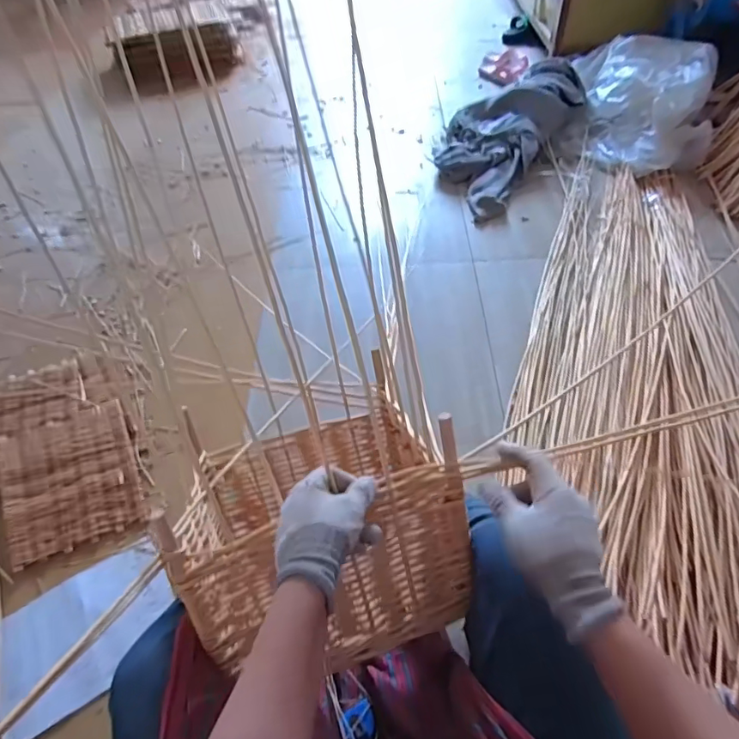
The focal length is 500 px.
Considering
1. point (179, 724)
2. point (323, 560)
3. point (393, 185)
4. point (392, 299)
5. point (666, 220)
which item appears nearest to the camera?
point (323, 560)

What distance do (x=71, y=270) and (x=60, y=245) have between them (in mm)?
147

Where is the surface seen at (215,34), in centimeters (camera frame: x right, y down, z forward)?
(-65.8, -143.4, 216.5)

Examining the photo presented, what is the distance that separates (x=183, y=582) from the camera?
19.45 inches

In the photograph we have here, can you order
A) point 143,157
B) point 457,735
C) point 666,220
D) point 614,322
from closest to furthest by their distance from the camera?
1. point 457,735
2. point 614,322
3. point 666,220
4. point 143,157

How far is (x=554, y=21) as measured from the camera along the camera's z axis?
193.1 centimetres

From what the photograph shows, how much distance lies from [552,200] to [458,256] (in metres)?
0.381

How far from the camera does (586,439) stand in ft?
3.453

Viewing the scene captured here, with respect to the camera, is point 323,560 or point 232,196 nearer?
point 323,560

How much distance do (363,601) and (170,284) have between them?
3.782ft

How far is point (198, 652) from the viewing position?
52.9 cm

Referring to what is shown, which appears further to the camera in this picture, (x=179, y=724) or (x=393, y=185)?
(x=393, y=185)

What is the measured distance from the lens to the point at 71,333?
4.298 ft

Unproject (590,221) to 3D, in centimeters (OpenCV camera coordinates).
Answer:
(64.9, -43.6, 148.4)

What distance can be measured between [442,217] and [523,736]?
136.9cm

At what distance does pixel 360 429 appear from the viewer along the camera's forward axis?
0.818m

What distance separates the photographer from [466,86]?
203.8 cm

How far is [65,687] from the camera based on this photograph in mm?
825

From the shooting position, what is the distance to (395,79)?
2.223m

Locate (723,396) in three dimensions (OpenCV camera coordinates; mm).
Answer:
(752, 59, 1072)

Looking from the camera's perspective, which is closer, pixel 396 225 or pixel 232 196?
pixel 396 225

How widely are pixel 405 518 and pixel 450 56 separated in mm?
2365

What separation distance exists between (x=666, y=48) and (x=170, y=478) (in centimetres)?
188.8
